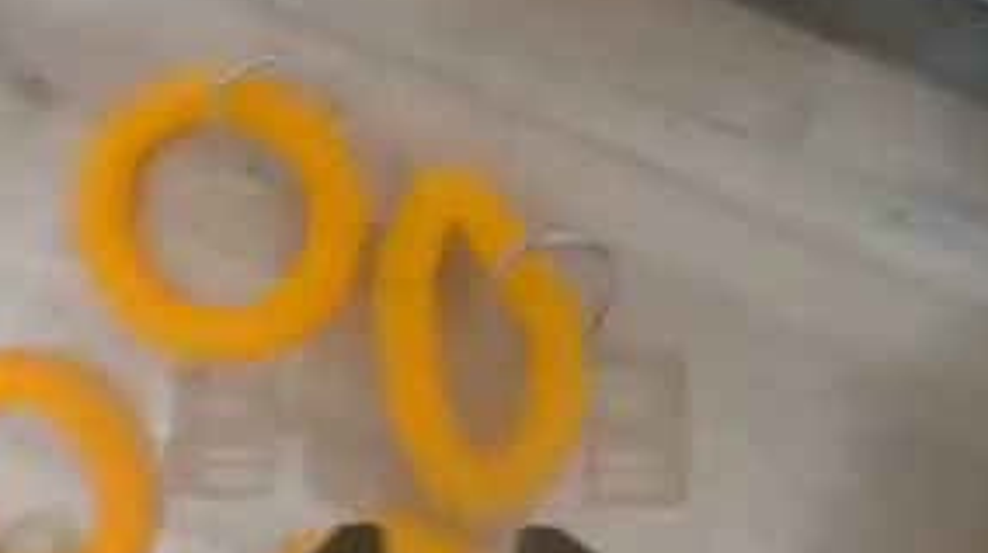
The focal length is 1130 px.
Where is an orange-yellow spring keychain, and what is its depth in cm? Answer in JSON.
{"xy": [485, 485], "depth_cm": 21.3}
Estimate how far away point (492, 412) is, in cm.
21.2
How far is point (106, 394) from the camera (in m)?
0.21
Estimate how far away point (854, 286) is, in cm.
20.7
